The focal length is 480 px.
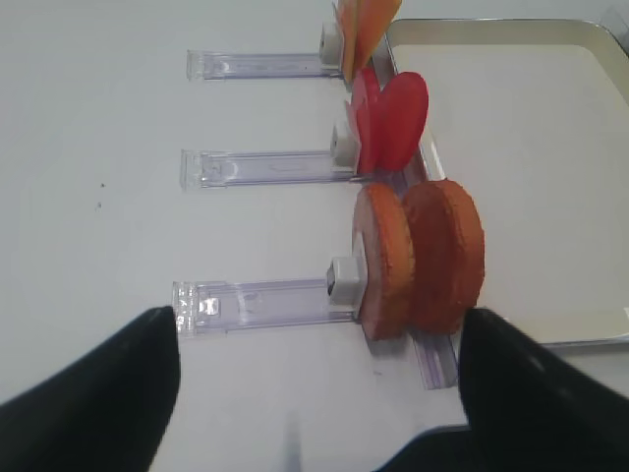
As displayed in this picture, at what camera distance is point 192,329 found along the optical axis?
1.069 feet

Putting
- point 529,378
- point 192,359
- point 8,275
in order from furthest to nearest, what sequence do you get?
point 8,275
point 192,359
point 529,378

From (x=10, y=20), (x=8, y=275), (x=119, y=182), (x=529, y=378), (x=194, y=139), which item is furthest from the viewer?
(x=10, y=20)

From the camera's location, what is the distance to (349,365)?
31.9 cm

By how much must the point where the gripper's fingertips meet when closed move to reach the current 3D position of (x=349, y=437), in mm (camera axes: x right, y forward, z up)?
(19, 172, -107)

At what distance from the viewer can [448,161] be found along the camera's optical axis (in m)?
0.43

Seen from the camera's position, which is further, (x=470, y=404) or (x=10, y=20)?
(x=10, y=20)

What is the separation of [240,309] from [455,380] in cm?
15.2

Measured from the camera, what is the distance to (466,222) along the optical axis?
275mm

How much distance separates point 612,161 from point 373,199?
0.29 meters

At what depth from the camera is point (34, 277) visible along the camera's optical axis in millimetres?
342

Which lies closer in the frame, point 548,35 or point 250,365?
point 250,365

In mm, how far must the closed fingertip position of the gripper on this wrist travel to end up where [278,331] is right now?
216

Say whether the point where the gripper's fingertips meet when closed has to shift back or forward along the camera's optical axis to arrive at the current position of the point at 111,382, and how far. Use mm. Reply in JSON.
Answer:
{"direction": "back", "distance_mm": 36}

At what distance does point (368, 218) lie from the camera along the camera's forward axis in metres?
0.29

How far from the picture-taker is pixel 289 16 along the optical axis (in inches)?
21.53

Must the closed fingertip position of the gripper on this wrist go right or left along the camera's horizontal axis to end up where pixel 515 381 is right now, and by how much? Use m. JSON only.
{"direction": "right", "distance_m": 0.036}

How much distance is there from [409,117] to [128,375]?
0.30m

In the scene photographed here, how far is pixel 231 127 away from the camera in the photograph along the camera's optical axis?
43.9cm

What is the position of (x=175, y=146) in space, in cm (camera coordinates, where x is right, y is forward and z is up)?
(-12.2, 42.2, 5.9)

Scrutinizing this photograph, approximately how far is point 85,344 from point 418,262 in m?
0.22

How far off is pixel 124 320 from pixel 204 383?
2.85 inches

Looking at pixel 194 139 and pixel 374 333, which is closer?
pixel 374 333

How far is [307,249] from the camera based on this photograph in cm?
37.0

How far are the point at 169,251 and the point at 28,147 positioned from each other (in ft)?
0.54

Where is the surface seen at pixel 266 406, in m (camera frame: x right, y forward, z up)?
(-0.030, 0.300, -0.120)

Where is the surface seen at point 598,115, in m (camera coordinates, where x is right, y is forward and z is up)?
(0.276, 0.475, 0.096)
